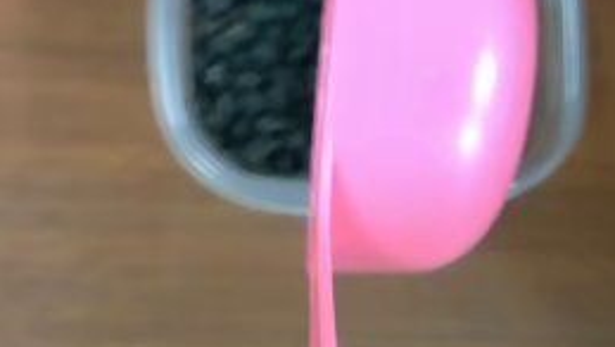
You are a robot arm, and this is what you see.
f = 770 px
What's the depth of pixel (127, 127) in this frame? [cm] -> About 33.1 cm.
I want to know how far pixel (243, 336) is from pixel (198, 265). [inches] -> Roughly 1.4 in in a straight line.
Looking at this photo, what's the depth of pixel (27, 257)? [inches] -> Estimated at 12.4 in.
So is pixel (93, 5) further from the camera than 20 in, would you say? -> no
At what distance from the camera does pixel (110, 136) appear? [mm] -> Looks like 329 mm.
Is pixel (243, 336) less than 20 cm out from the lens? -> no
